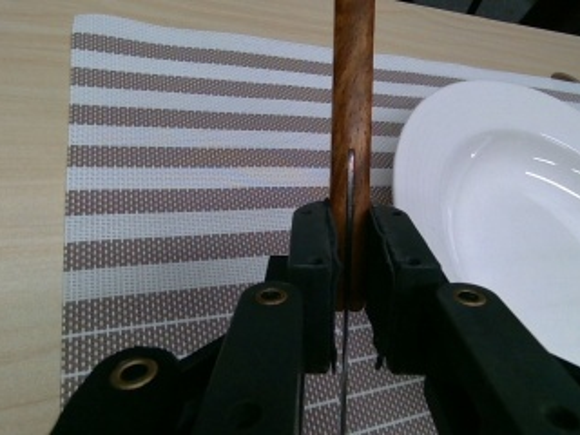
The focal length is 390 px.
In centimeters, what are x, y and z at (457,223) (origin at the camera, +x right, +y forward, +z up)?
(8.5, 19.3, -0.3)

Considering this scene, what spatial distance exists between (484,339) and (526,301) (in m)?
0.154

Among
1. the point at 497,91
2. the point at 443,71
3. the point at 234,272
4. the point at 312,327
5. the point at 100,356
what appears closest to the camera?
the point at 312,327

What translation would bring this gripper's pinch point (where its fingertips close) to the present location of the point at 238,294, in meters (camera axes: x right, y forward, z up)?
(-0.038, 0.046, -0.024)

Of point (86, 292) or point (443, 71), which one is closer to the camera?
point (86, 292)

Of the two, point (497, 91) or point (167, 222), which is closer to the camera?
point (167, 222)

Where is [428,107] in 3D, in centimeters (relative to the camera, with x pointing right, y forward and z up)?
(7.0, 19.2, 5.5)

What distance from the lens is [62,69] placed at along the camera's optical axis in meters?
0.187

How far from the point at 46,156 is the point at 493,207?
0.706 ft

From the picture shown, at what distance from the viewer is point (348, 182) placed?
97 mm

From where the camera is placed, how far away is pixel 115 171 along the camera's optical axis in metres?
0.169

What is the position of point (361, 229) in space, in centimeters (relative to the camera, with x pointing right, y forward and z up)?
(1.8, 9.8, -0.3)

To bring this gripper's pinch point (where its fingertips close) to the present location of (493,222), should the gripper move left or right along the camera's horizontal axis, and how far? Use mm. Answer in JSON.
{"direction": "right", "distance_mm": 92}

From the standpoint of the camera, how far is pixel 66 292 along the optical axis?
0.464ft

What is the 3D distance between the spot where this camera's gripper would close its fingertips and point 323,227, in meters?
0.023

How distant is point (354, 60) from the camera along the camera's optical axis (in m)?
0.095

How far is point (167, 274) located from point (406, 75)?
203mm

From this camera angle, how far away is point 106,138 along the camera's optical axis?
0.175 metres

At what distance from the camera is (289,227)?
0.178 meters

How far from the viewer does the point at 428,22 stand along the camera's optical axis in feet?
0.999

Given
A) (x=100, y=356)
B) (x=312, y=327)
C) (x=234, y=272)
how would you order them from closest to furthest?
(x=312, y=327) → (x=100, y=356) → (x=234, y=272)

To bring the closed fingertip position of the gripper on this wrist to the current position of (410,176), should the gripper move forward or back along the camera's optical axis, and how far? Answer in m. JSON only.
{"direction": "forward", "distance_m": 0.056}

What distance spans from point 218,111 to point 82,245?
91mm

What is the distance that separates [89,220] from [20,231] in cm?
2.2

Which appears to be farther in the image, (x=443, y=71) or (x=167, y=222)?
(x=443, y=71)

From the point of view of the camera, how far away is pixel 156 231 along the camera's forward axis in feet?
0.528
